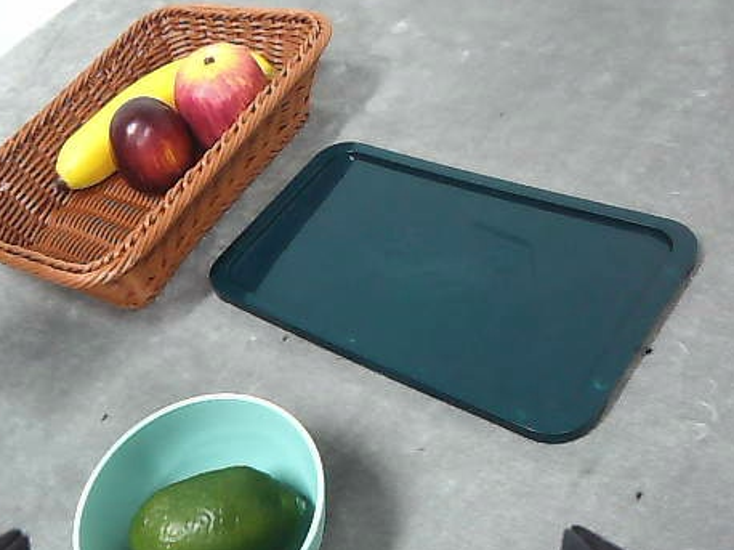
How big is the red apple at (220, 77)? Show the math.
Real size ≈ 6.5 cm
Opposite edges: (184, 117), (246, 50)
Size in pixels = √((246 - 184)² + (117 - 50)²) = 91 px
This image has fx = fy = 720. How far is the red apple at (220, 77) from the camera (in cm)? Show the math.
Depth = focal length · real size / size in pixels = 720 · 6.5 / 91 = 51.4 cm
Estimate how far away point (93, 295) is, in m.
0.515
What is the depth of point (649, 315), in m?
0.385
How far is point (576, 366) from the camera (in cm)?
38.1
